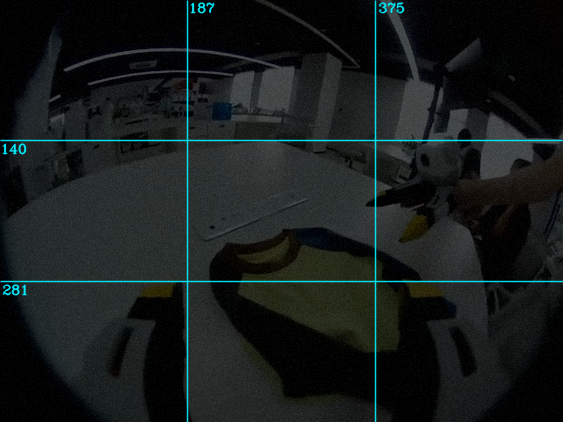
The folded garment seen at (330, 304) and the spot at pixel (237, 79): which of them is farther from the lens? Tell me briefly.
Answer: the spot at pixel (237, 79)
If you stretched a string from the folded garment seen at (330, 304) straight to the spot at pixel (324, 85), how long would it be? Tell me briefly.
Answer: roughly 15 feet
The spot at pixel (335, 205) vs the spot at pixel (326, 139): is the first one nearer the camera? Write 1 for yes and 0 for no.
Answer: 1
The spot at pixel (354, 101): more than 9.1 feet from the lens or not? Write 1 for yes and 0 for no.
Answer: 1
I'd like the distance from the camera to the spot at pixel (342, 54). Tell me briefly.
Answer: About 11 feet.
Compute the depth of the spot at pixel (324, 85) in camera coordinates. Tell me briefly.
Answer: Roughly 12 feet.
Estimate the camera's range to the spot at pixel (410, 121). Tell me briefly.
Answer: It's about 12 feet away.
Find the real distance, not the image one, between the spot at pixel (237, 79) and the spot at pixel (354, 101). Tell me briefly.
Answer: I get 15 feet.
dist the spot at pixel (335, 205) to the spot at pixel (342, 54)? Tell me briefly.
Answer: Approximately 15 feet.
